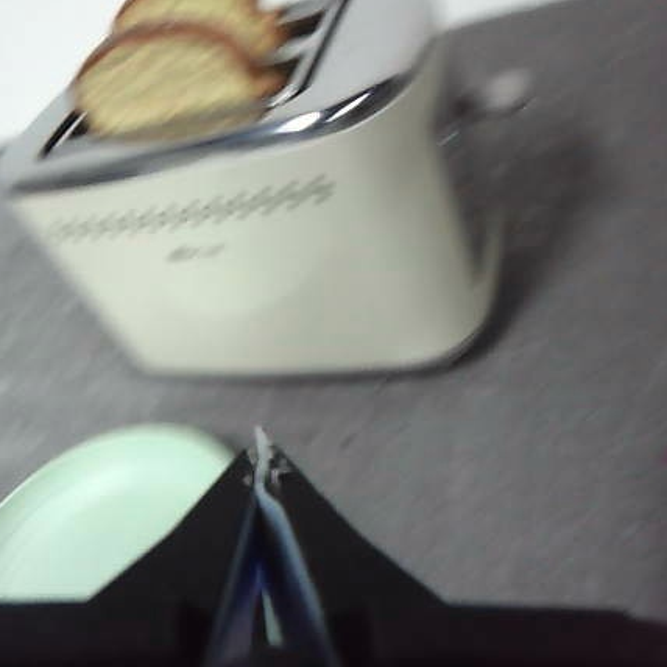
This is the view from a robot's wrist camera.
Alignment to the plate at (x=86, y=510), two components please: lateral and vertical. Measure in mm. No need to be exact.
105 mm to the left and 182 mm down should do it.

Determine the axial distance between the fingertips and the toaster at (x=265, y=264). Measure in mm. No need to be exact.
227 mm from the fingertips.

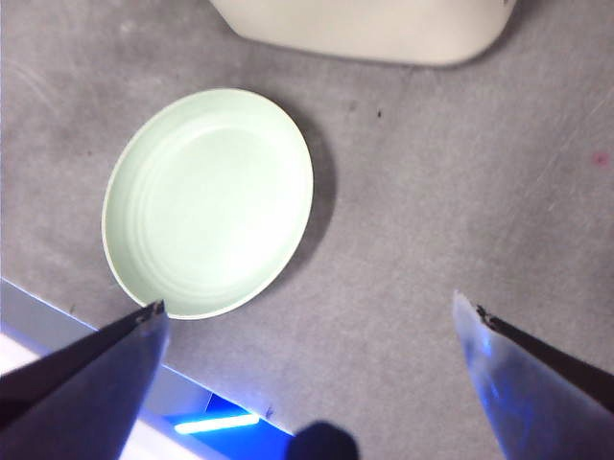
Determine the axial distance between the fingertips and the plate at (x=206, y=202). Measure in mm. No need to be exact.
242 mm from the fingertips.

